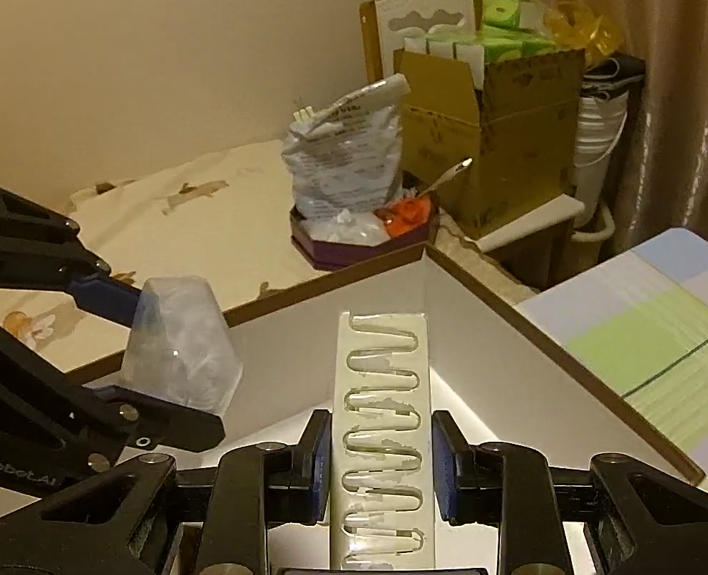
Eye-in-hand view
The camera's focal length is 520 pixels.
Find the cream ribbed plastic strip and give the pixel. (383, 444)
